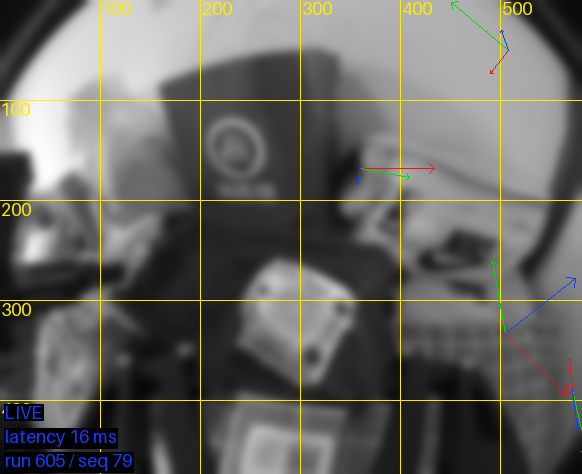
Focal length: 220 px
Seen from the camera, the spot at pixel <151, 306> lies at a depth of 0.267 metres.
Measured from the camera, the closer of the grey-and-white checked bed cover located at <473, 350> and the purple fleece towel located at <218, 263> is the grey-and-white checked bed cover.
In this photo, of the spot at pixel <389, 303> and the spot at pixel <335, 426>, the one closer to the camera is the spot at pixel <335, 426>.
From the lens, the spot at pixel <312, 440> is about 0.119 metres away.
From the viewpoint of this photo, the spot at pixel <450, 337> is 0.217 metres away.
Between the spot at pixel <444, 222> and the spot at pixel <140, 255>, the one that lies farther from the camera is the spot at pixel <140, 255>.
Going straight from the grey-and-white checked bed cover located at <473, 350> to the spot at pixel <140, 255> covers 0.555 metres.
